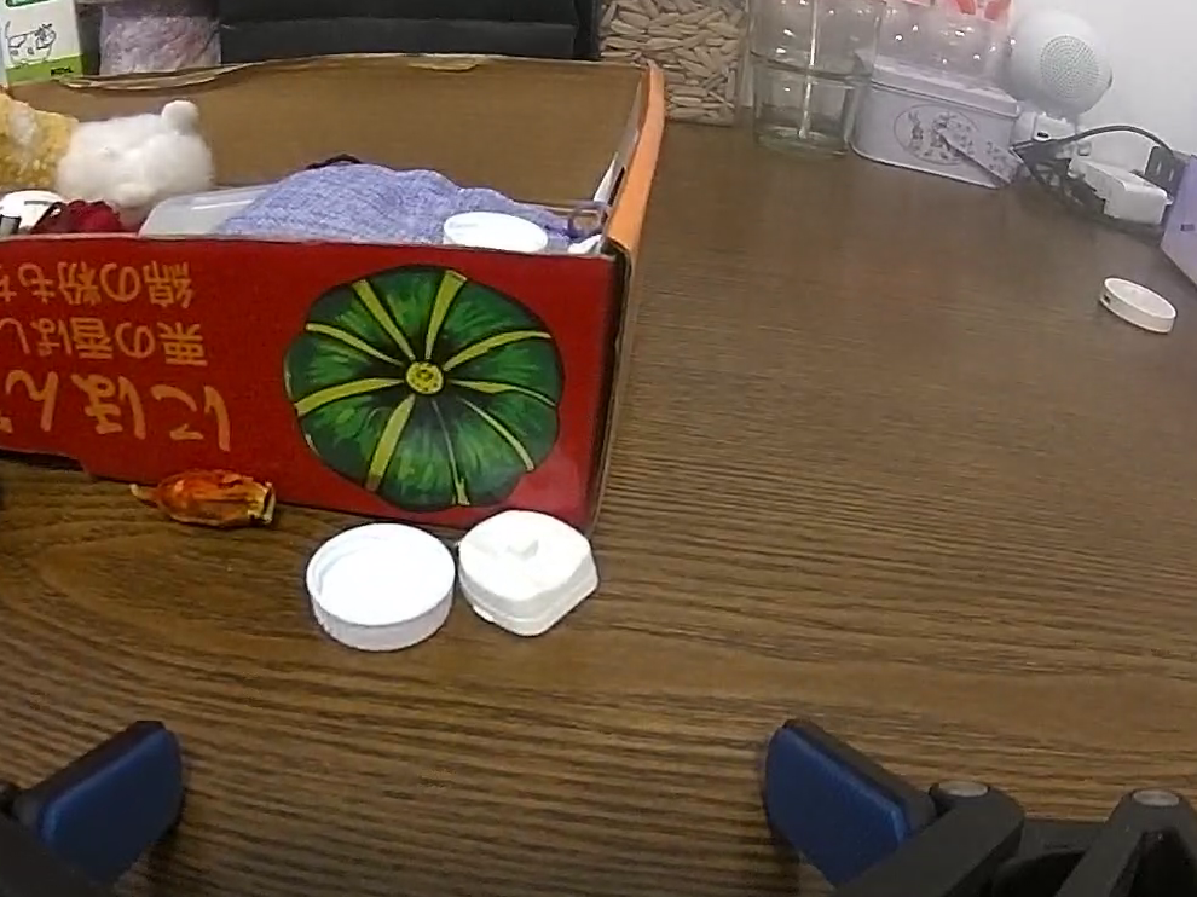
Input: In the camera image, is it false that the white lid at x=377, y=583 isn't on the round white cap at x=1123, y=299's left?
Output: yes
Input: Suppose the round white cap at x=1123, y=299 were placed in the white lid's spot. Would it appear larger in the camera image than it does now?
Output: yes
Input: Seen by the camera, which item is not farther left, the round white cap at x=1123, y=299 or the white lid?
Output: the round white cap
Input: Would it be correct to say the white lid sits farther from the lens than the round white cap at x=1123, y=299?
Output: no
